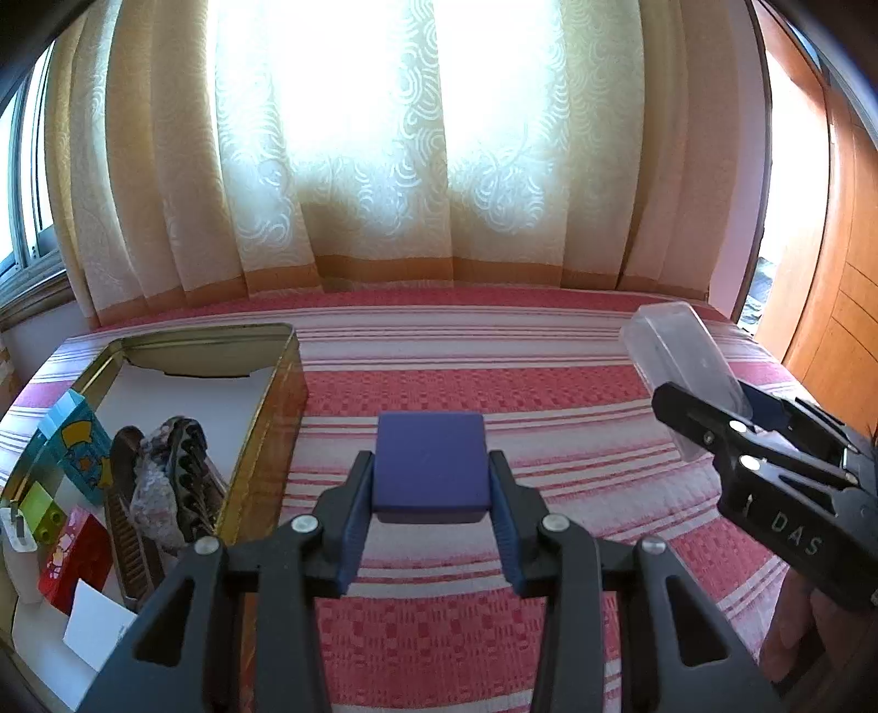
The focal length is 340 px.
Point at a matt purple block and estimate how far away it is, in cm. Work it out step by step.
Pixel: (431, 456)
Endpoints: (374, 467), (488, 467)
Span in the image = 488 − 374 = 114 px
True span ≈ 3.7 cm
Distance from the camera = focal length × true span / span in the image = 340 × 3.7 / 114 = 11.0 cm
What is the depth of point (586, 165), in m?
0.33
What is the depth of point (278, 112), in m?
0.24
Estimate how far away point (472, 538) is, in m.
0.15
